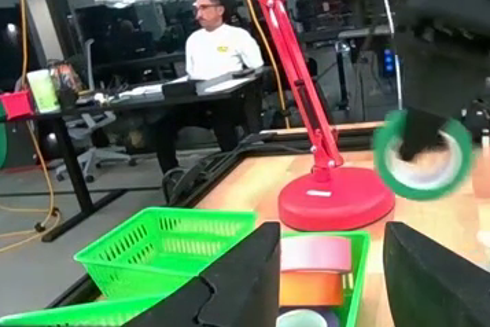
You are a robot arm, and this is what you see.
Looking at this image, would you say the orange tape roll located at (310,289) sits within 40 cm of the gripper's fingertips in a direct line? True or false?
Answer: true
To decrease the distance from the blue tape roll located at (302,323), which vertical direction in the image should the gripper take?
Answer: down
